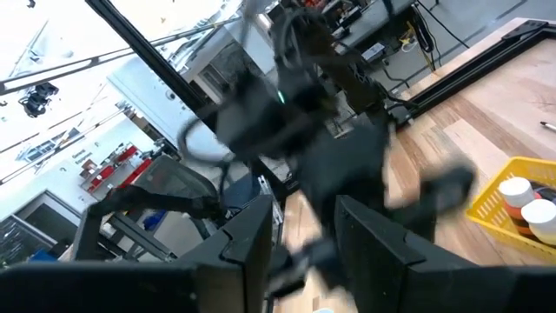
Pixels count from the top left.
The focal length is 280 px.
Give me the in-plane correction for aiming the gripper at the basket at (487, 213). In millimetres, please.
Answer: Right by 269 mm / down by 145 mm.
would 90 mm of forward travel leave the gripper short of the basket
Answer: Yes.
